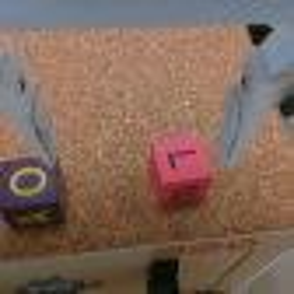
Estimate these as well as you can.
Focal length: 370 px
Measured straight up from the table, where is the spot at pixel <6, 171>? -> 0.036 m
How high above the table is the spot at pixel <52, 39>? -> 0.000 m
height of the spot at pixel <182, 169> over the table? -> 0.034 m
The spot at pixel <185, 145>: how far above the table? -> 0.035 m
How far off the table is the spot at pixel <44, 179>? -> 0.036 m
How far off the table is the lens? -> 0.244 m
